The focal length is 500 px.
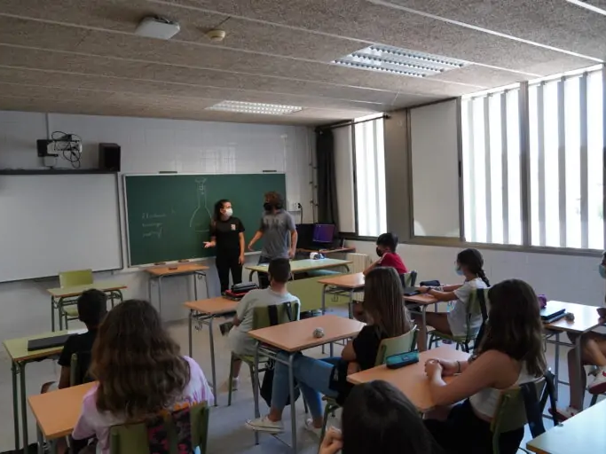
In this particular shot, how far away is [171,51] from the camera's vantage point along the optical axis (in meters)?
3.74

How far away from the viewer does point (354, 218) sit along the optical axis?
777cm

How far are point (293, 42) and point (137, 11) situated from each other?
115 cm

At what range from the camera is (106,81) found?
4542mm

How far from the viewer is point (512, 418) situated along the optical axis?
201 cm

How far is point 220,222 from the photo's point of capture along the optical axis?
685 centimetres

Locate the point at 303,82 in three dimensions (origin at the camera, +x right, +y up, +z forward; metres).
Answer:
(0.01, 1.46, 5.00)

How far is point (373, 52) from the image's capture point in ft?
13.6

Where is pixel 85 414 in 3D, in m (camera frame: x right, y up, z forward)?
(-0.79, -0.69, 1.81)

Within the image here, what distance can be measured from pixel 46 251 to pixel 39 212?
0.47 metres

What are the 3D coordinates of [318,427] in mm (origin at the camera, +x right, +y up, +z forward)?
(102, -1368, 3375)

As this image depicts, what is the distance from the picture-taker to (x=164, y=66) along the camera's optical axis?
4.18 metres

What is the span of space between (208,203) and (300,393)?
13.3 ft

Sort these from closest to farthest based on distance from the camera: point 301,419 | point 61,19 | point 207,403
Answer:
point 207,403 < point 61,19 < point 301,419

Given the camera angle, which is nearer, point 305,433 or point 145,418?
point 145,418

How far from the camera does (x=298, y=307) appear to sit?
3.60m

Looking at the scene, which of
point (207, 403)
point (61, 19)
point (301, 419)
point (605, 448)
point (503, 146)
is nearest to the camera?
point (605, 448)

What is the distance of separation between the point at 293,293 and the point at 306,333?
2.23 metres

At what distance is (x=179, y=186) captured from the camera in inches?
270

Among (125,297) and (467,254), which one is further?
(125,297)

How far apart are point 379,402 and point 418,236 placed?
5.76 m

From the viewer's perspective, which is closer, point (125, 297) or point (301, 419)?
point (301, 419)

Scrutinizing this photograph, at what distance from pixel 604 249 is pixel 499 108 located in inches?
74.6
